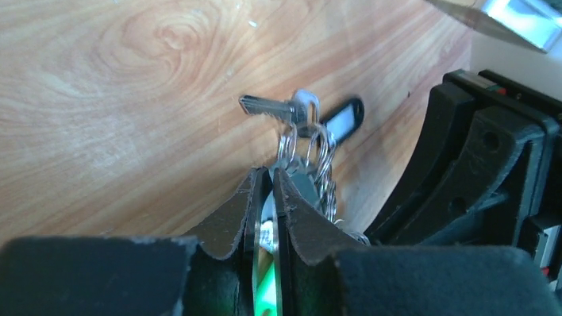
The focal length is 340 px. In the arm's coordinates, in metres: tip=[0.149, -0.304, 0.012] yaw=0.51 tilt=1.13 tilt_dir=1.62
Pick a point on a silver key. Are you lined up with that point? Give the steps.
Silver key: at (287, 110)
Where the gripper would land, going straight down: (255, 175)
Gap right in the picture ≈ 0.018 m
Gap up in the picture ≈ 0.031 m
Picture right, in the arm's axes = (cos(yaw), sin(yaw)) = (cos(0.51), sin(0.51)) = (0.873, 0.488)
Picture up, in the arm's axes = (-sin(yaw), cos(yaw)) = (-0.488, 0.873)
Move = gap right · picture right + gap up · picture up = 0.018 · (0.873, 0.488) + 0.031 · (-0.488, 0.873) = (0.001, 0.036) m
New position = tip + move = (0.149, -0.304) + (0.001, 0.036) = (0.150, -0.268) m
Distance to move = √(0.001² + 0.036²) = 0.036 m
Lined up (within 0.02 m)? 0.036 ≥ 0.02, so no
